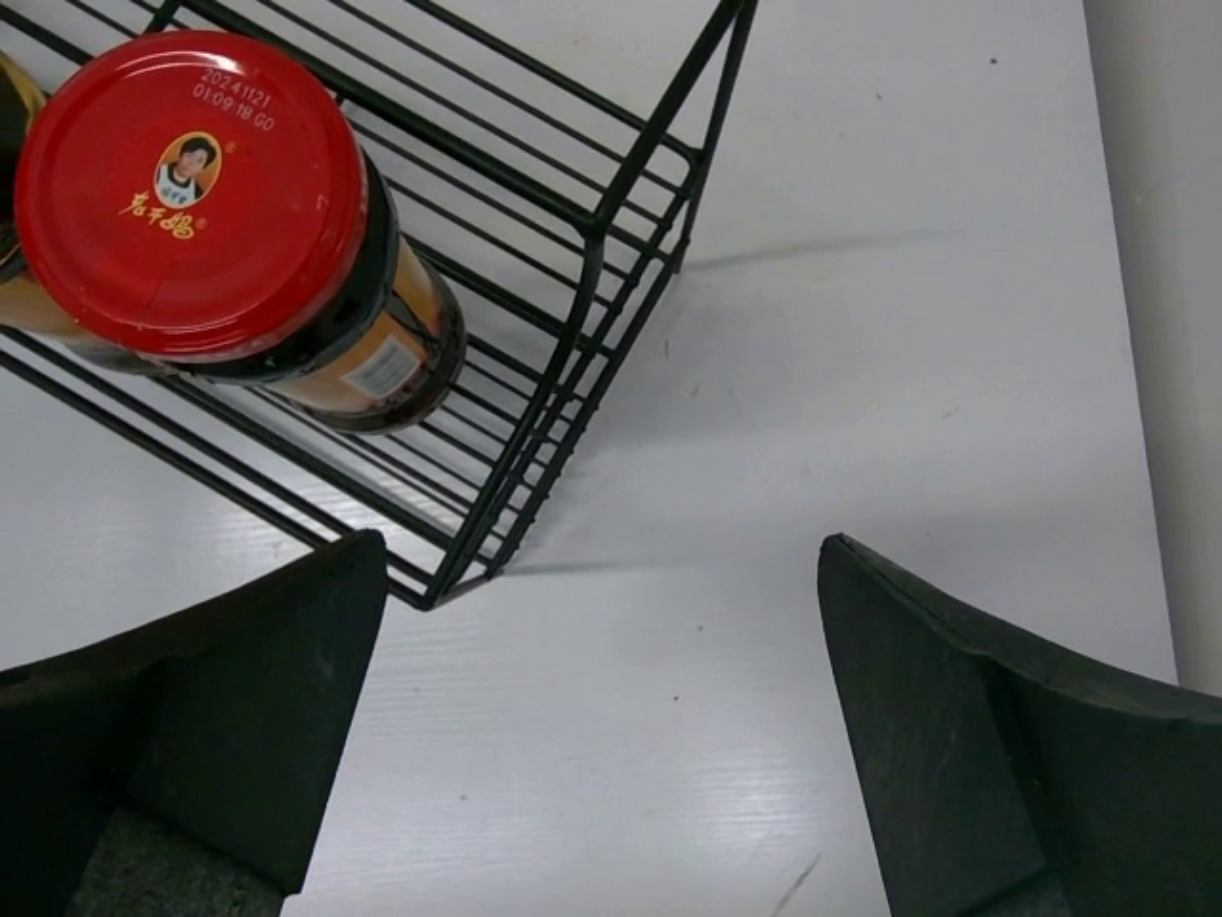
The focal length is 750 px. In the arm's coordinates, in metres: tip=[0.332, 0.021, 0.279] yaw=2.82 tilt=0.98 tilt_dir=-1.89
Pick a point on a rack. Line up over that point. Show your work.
Rack: pixel (548, 199)
Going straight down, the gripper lands at: (618, 538)
Error right in the image ≈ -0.014 m
Error up in the image ≈ 0.082 m
Image right, in the arm's axes = (cos(yaw), sin(yaw)) = (cos(2.82), sin(2.82)) = (-0.949, 0.316)
Image up, in the arm's axes = (-sin(yaw), cos(yaw)) = (-0.316, -0.949)
Move = error right × image right + error up × image up = -0.014 × (-0.949, 0.316) + 0.082 × (-0.316, -0.949) = (-0.013, -0.082) m
New position = tip + move = (0.332, 0.021) + (-0.013, -0.082) = (0.319, -0.061) m
Distance to move = √((-0.013)² + (-0.082)²) = 0.083 m
Lined up before the move (within 0.02 m)? 0.083 ≥ 0.02, so no
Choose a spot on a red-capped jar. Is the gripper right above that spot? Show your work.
Red-capped jar: pixel (205, 211)
Going straight down, the gripper lands at: (618, 538)
Error right in the image ≈ -0.076 m
Error up in the image ≈ 0.064 m
Image right, in the arm's axes = (cos(yaw), sin(yaw)) = (cos(2.82), sin(2.82)) = (-0.949, 0.316)
Image up, in the arm's axes = (-sin(yaw), cos(yaw)) = (-0.316, -0.949)
Move = error right × image right + error up × image up = -0.076 × (-0.949, 0.316) + 0.064 × (-0.316, -0.949) = (0.052, -0.085) m
New position = tip + move = (0.332, 0.021) + (0.052, -0.085) = (0.384, -0.064) m
Distance to move = √(0.052² + (-0.085)²) = 0.100 m
Lined up (within 0.02 m)? 0.100 ≥ 0.02, so no
